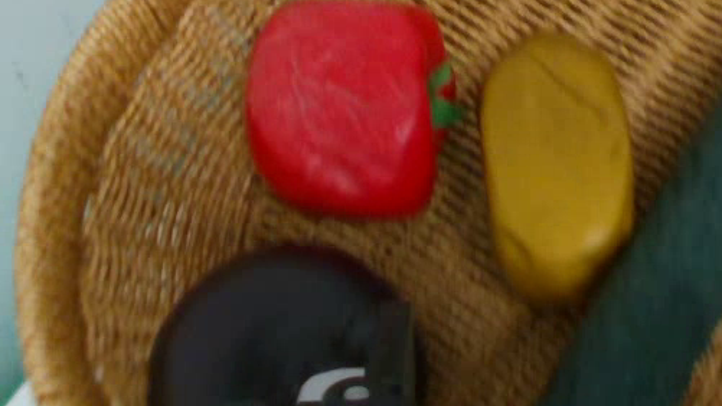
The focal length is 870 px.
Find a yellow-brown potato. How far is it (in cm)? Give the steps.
Position in the image: (555, 166)
Edges: (545, 35), (572, 299)
Size in pixels = √((572 - 545)² + (299 - 35)²) = 265 px
Actual size ≈ 8.8 cm
Distance from the camera = focal length × actual size / size in pixels = 870 × 8.8 / 265 = 28.9 cm
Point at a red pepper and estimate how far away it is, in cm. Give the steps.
Position in the image: (348, 110)
Edges: (345, 217), (357, 0)
Size in pixels = √((357 - 345)² + (217 - 0)²) = 217 px
Actual size ≈ 7.1 cm
Distance from the camera = focal length × actual size / size in pixels = 870 × 7.1 / 217 = 28.5 cm
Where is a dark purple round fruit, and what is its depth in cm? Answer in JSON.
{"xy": [261, 331], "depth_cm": 25.0}
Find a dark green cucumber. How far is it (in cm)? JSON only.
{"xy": [721, 225], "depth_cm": 27.6}
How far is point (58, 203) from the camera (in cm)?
28.5
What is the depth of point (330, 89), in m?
0.27
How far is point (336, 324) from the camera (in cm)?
25.1
